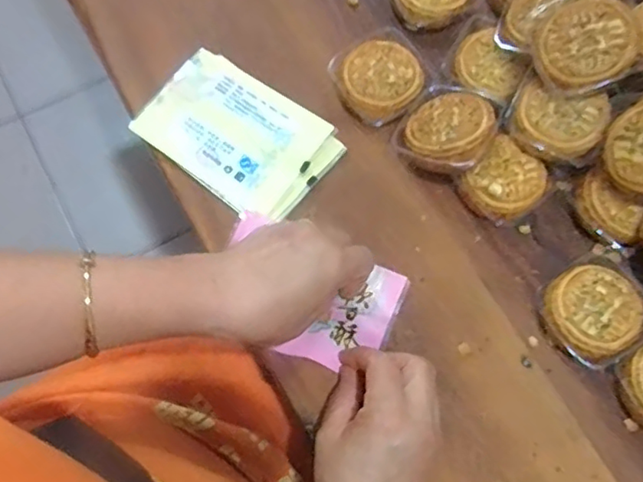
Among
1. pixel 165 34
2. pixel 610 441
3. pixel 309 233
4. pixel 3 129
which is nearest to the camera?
pixel 309 233

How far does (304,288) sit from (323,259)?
0.02 meters

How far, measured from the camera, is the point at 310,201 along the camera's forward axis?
49.0 centimetres

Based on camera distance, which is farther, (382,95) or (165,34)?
(165,34)

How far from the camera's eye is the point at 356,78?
50.1 centimetres

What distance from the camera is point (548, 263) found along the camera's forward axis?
0.48 m

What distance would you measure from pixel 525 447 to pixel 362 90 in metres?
0.30

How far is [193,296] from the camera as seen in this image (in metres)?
0.34

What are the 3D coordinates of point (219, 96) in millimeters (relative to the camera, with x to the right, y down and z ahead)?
(-87, -121, 514)

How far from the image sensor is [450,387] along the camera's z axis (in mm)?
443

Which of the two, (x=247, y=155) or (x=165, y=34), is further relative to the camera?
(x=165, y=34)

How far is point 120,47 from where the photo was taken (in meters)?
0.54

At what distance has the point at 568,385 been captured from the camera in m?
0.44

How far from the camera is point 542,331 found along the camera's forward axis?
1.506 ft

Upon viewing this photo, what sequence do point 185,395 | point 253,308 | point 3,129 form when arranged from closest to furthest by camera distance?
1. point 253,308
2. point 185,395
3. point 3,129

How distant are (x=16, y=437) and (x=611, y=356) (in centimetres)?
38.8

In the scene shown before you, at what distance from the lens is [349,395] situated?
40.9 centimetres

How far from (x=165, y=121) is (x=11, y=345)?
0.25 m

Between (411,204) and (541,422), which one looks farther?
(411,204)

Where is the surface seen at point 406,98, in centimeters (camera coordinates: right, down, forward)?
(6.9, -11.5, 50.0)

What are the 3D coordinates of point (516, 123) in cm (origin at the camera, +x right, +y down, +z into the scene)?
(14.8, -8.8, 47.3)

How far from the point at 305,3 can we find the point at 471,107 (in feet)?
0.64

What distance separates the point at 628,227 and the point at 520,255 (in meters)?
0.08
